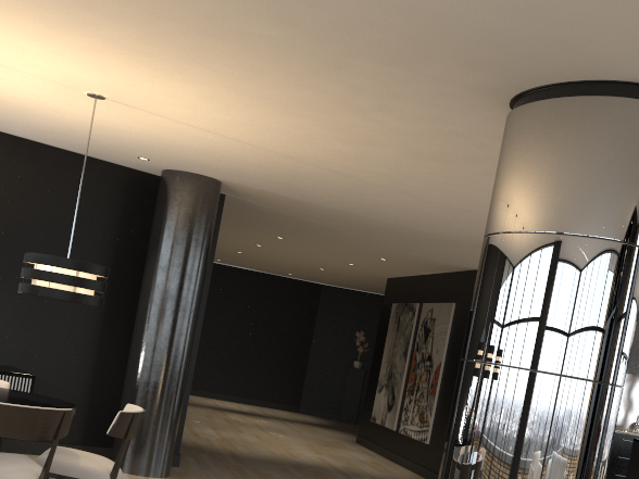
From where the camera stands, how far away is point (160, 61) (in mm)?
5182

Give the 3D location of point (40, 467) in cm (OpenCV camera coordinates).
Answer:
(-165, 134, 553)

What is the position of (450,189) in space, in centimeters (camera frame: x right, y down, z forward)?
(96, -36, 720)

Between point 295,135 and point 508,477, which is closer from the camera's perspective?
point 508,477

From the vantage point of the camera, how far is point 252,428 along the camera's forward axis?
575 inches

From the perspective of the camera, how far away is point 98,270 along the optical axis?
602 centimetres

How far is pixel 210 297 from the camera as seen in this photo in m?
19.5

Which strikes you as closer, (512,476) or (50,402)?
(512,476)

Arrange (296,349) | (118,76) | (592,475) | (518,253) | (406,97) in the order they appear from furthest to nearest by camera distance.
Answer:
(296,349), (118,76), (406,97), (518,253), (592,475)

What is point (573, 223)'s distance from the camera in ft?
13.5

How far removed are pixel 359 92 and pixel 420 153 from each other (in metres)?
1.23

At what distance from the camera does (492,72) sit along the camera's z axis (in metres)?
4.35

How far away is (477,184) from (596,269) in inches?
111

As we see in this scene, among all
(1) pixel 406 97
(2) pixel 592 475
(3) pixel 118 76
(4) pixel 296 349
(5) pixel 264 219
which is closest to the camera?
(2) pixel 592 475

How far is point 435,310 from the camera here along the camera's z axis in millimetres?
13097

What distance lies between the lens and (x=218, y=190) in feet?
29.0

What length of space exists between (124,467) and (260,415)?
9096 mm

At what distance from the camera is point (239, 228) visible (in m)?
12.4

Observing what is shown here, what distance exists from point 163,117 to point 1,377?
2711 mm

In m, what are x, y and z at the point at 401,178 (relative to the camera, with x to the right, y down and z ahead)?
(0.60, -0.43, 7.14)

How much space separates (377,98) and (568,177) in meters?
1.29

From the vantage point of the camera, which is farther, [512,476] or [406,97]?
[406,97]

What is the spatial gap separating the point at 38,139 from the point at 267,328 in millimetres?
11701
